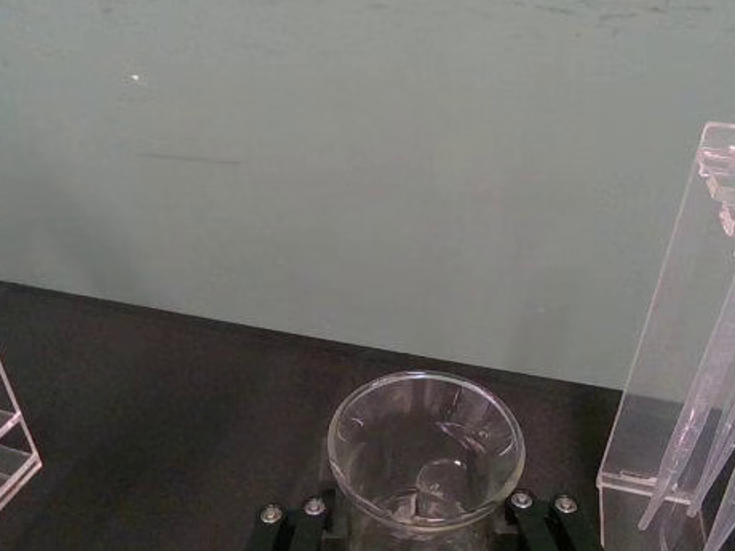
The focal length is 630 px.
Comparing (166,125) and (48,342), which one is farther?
(166,125)

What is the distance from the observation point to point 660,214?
572 mm

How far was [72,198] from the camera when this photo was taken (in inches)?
29.75

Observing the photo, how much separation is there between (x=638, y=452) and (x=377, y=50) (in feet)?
1.317

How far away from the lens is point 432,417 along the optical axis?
0.157m

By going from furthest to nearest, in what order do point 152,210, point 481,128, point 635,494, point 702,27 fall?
point 152,210, point 481,128, point 702,27, point 635,494

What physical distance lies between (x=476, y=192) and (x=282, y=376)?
1.047ft

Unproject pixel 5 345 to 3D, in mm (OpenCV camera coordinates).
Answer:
(-221, 43, 392)

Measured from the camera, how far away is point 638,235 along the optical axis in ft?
1.941

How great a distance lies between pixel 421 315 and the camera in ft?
2.388

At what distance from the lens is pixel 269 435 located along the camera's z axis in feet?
1.114

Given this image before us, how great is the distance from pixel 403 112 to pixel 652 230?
26.1 centimetres

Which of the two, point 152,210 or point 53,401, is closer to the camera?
point 53,401

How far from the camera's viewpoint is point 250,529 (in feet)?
0.976

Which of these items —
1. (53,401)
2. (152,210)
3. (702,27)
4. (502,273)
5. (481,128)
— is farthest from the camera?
(152,210)

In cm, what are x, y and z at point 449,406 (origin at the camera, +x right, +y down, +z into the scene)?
(2.0, 3.2, 15.6)

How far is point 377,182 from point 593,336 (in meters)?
0.288

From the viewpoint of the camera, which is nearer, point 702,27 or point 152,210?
point 702,27

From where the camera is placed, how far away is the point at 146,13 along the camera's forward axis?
0.595 meters

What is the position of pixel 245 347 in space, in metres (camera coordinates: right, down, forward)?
(-0.074, 0.044, 0.391)

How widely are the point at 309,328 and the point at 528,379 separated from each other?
453mm

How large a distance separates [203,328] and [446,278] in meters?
0.341

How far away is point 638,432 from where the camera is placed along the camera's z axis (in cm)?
29.6
